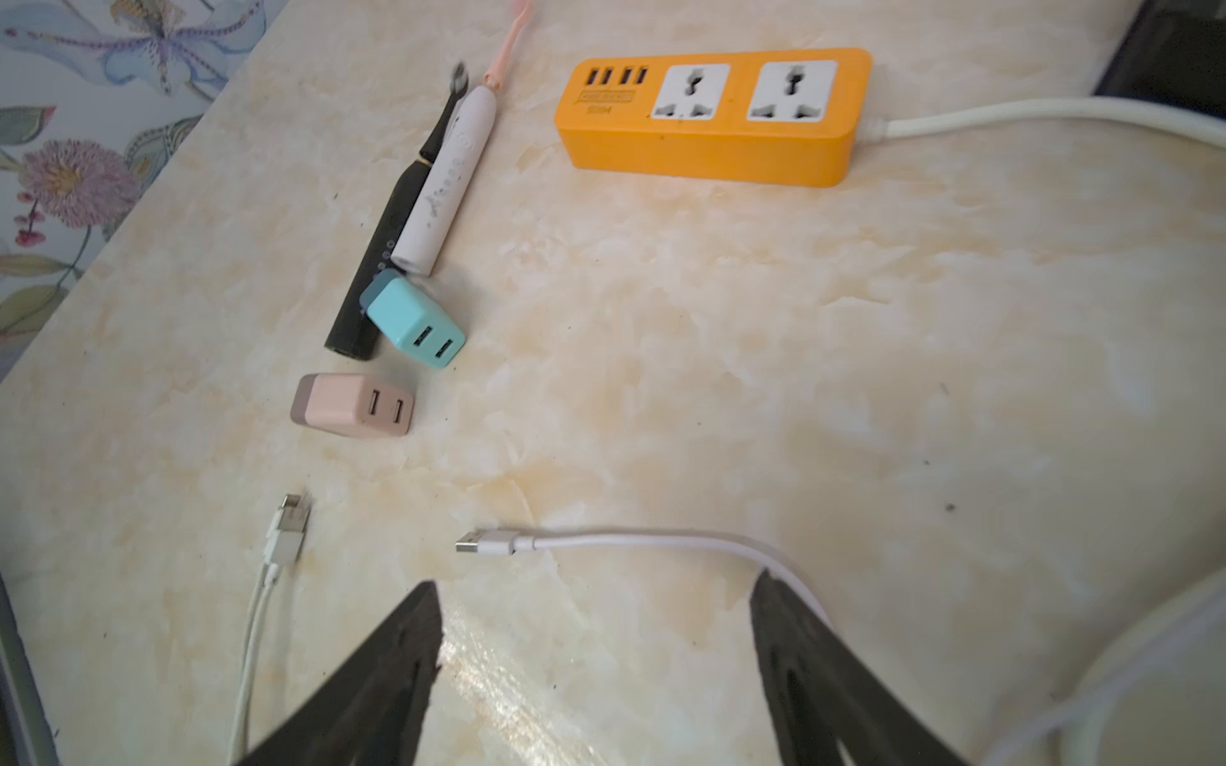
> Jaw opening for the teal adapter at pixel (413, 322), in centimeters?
Approx. 3.0 cm.
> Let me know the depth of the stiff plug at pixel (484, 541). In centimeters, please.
Approx. 21.0 cm.
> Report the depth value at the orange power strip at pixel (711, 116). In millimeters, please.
Approx. 214 mm.
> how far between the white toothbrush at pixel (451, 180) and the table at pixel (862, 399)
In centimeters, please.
Approx. 26.8 cm.
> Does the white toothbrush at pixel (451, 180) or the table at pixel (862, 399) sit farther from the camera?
The white toothbrush.
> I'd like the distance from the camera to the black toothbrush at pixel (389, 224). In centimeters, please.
Approx. 28.5 cm.
